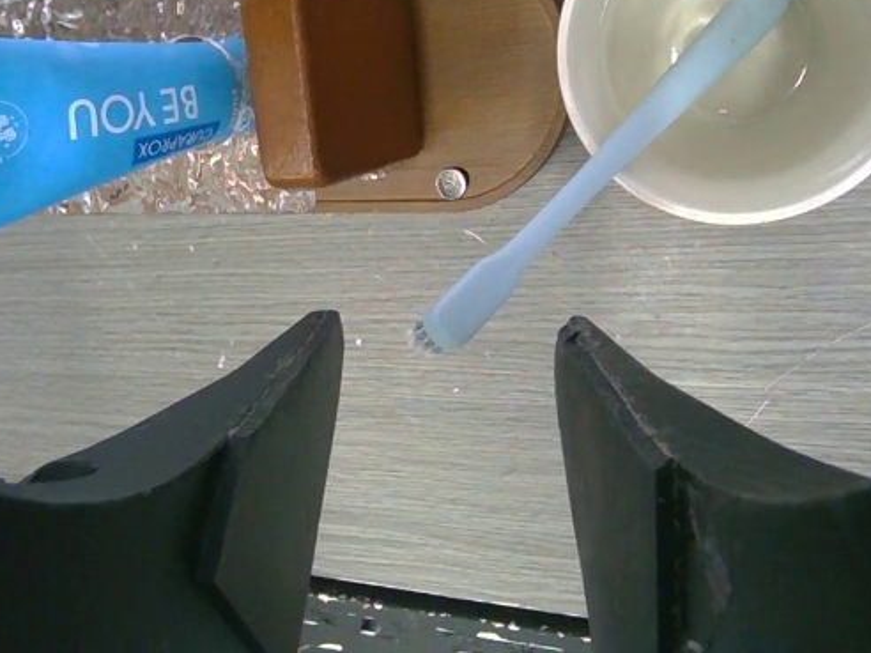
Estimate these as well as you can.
- How far from the tips of my gripper is the blue tube? No need to be exact.
- Around 11cm.
